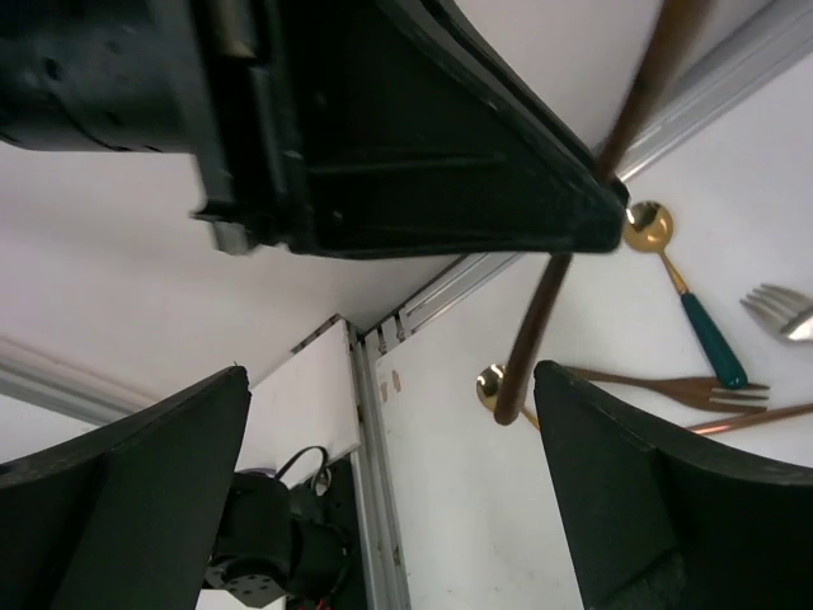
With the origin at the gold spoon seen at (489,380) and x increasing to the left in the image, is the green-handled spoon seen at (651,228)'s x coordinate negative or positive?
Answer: Negative
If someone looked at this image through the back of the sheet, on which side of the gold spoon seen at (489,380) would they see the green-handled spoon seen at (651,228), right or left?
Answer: Left
